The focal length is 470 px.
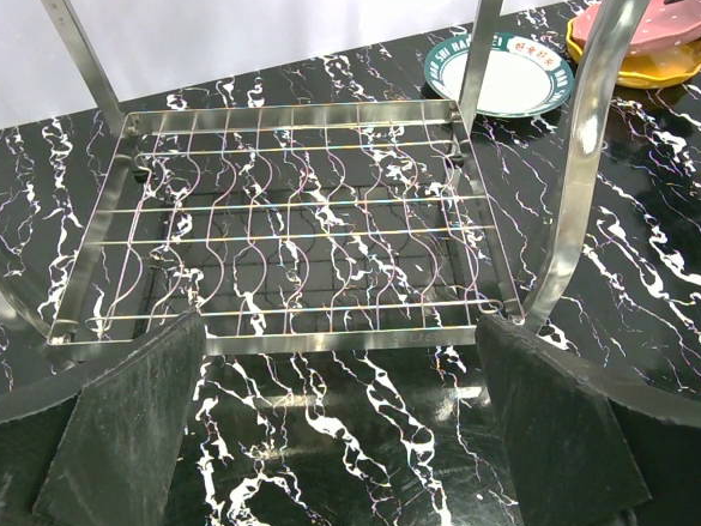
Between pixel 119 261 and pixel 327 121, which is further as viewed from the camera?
pixel 327 121

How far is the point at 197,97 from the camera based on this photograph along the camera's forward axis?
65.6 centimetres

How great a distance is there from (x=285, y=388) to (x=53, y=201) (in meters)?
0.369

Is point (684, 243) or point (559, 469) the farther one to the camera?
point (684, 243)

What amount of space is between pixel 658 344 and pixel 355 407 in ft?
0.926

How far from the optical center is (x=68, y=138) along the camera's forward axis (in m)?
0.609

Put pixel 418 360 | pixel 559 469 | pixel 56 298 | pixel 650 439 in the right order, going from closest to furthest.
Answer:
pixel 650 439
pixel 559 469
pixel 418 360
pixel 56 298

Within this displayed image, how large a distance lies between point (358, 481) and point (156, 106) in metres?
0.556

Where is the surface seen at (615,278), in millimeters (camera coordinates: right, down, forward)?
(265, 16, 464)

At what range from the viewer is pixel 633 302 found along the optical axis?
0.447m

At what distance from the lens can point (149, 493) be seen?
105 millimetres

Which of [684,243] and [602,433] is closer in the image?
[602,433]

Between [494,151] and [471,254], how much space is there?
6.61 inches

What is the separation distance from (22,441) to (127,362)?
34 mm

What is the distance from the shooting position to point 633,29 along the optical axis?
232 millimetres

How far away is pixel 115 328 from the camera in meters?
0.438

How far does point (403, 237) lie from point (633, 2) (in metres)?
0.305

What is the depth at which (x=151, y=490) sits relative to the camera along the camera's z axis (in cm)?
10.7

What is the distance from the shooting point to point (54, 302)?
1.503 feet

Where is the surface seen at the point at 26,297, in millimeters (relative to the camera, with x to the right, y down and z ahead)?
(-324, 35, 463)

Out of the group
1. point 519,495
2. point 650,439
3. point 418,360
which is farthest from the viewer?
point 418,360

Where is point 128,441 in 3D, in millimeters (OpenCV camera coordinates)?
(-46, 37, 95)

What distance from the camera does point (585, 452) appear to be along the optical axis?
0.085 metres
